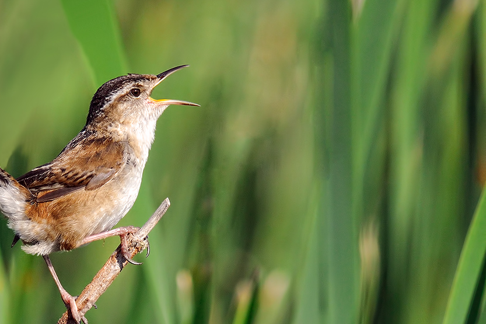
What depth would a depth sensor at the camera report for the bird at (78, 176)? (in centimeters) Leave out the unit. 22.9
